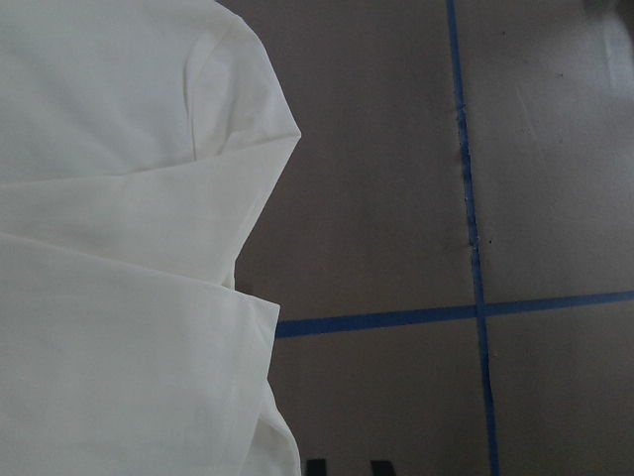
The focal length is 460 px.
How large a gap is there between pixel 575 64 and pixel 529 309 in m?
0.303

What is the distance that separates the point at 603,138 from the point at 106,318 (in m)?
0.555

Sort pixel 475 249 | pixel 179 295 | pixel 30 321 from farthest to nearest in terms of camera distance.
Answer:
pixel 475 249 → pixel 179 295 → pixel 30 321

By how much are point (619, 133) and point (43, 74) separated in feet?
1.971

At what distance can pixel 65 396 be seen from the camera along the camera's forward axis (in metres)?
0.205

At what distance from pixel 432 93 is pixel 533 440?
30.4 centimetres

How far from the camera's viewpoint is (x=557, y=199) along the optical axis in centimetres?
46.1

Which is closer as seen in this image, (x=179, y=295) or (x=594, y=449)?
(x=179, y=295)

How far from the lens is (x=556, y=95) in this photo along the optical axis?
48.9 cm

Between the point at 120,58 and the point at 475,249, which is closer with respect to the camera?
the point at 120,58

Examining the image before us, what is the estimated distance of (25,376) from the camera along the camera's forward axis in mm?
199

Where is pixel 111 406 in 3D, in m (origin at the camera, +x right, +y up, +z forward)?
(-0.095, -0.076, 0.213)

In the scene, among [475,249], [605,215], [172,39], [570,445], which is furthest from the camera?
[605,215]

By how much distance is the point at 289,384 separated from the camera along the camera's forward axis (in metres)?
0.275

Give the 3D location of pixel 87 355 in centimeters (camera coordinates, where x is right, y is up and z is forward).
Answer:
(-10.6, -5.3, 21.2)

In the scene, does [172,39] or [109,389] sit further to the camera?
[172,39]

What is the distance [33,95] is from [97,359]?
0.432 feet

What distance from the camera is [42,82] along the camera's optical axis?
227 millimetres

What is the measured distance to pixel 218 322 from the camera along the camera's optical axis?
241 mm

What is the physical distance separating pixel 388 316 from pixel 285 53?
0.637ft

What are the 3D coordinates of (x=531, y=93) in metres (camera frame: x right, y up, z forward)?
(0.216, 0.148, 0.464)

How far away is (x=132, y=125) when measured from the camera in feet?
0.815

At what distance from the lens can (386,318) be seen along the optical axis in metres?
0.322
